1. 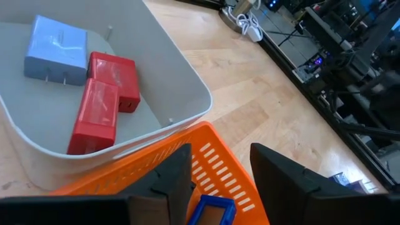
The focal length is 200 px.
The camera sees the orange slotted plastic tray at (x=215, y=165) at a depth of 20 cm.
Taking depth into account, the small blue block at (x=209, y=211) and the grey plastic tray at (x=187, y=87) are 13 cm apart.
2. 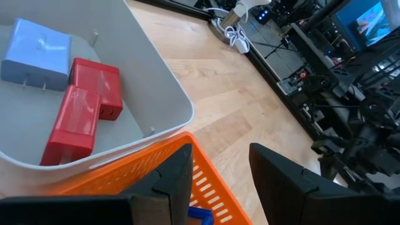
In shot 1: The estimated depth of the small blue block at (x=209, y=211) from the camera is 20 cm.
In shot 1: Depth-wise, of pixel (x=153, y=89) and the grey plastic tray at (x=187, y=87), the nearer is the grey plastic tray at (x=187, y=87).
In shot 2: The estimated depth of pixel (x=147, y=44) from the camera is 21 cm.
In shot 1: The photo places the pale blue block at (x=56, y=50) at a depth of 18 cm.
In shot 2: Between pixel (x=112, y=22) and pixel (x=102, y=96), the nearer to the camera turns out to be pixel (x=102, y=96).
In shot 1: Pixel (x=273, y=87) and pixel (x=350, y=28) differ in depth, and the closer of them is pixel (x=273, y=87).
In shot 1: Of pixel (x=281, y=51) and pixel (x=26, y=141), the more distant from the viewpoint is pixel (x=281, y=51).
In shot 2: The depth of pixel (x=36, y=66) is 18 cm.
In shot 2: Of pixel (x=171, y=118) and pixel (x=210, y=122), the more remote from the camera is pixel (x=210, y=122).
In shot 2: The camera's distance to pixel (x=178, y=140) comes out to 20 cm.
